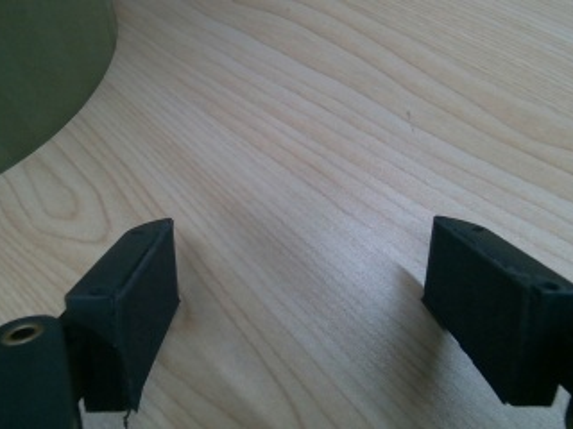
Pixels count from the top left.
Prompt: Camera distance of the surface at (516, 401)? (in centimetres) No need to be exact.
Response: Roughly 7 cm.

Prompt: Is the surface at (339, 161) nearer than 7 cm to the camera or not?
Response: No.

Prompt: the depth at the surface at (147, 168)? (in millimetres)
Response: Roughly 124 mm.

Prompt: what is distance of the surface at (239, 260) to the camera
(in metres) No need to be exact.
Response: Roughly 0.11 m.

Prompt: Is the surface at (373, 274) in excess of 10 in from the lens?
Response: No.

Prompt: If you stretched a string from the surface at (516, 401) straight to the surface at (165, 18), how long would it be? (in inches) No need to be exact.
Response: Roughly 7 in.

